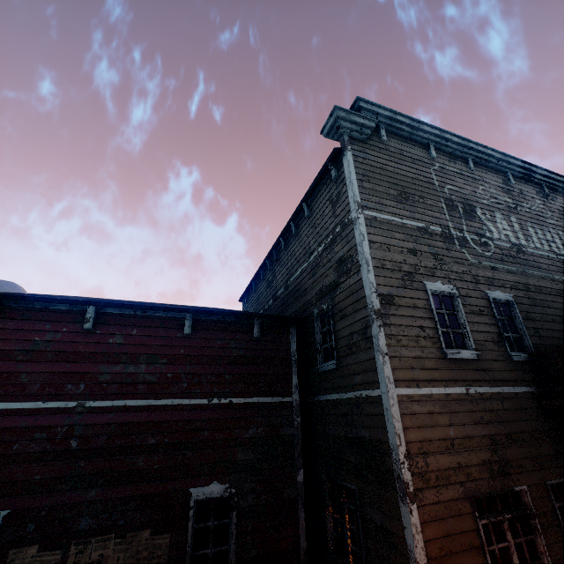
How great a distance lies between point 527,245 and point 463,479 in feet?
24.8

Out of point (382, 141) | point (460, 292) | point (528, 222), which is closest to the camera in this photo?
point (460, 292)

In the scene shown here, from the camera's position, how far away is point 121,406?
5992 mm

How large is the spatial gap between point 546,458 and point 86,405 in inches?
370

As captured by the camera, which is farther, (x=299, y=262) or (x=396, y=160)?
(x=299, y=262)

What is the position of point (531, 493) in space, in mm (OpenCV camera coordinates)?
(4630, 3928, 5227)

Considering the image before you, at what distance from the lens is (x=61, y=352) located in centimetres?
601

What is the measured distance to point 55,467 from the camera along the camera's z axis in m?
5.27

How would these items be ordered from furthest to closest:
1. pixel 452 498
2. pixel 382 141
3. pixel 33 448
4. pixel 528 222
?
pixel 528 222 > pixel 382 141 > pixel 33 448 > pixel 452 498

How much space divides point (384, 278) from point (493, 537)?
472cm

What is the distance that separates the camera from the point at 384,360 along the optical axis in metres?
5.25

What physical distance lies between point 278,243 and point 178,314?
18.9 feet

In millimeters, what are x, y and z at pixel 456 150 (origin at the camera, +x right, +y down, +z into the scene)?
(5854, -4409, 9438)

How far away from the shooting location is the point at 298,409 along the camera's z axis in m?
7.23

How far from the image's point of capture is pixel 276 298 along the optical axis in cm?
1156

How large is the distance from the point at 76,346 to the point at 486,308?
9.56 m

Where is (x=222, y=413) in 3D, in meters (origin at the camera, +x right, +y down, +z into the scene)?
(-1.39, 3.09, 6.61)

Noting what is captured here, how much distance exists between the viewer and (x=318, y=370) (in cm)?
750

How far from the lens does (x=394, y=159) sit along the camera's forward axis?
8.15m

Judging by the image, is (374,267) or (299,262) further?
(299,262)

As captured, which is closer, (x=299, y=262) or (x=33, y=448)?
(x=33, y=448)

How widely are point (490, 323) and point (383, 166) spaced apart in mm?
4824

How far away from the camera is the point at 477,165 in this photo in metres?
9.81
